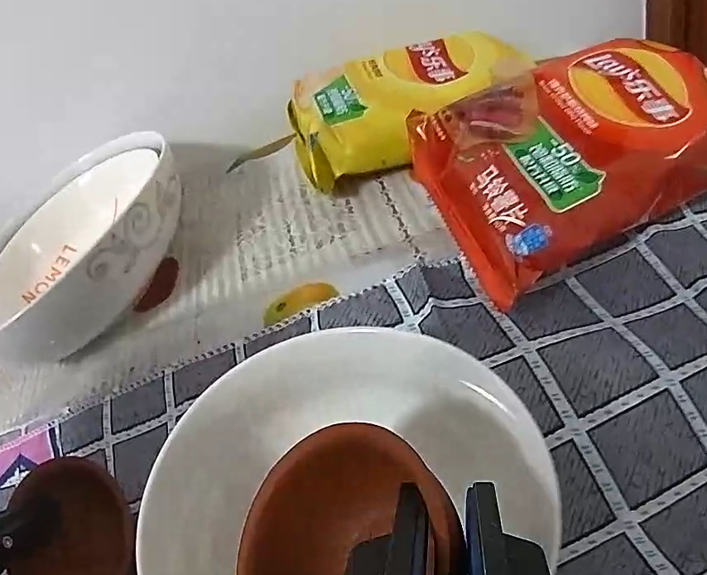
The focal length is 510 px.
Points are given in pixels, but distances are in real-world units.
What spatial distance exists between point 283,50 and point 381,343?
0.310 m

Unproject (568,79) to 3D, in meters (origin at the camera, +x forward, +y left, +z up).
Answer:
(0.227, -0.102, 0.109)

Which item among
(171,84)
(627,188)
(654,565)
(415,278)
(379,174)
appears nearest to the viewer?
(654,565)

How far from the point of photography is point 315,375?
0.168m

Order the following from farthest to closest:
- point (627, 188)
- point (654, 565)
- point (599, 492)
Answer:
point (627, 188) → point (599, 492) → point (654, 565)

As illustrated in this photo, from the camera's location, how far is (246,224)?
337mm

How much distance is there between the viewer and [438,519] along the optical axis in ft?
0.317

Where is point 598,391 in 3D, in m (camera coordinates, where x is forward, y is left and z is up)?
(0.172, -0.091, -0.037)

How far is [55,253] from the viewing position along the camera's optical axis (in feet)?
1.226

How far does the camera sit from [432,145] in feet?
0.807

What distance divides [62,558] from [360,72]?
1.062 ft

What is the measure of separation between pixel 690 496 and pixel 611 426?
0.040 meters

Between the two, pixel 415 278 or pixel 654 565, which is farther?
pixel 415 278

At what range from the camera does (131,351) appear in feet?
0.914

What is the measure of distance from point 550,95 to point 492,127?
0.127 feet

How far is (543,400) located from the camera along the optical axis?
0.581ft

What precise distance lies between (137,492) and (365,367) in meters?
0.138

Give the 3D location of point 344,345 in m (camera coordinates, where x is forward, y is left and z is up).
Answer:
(0.165, 0.003, -0.019)

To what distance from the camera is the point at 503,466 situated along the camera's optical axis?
12.7cm

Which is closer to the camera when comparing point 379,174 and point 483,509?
point 483,509

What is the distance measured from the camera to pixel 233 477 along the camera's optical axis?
6.34 inches

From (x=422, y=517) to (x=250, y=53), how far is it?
37.8 centimetres
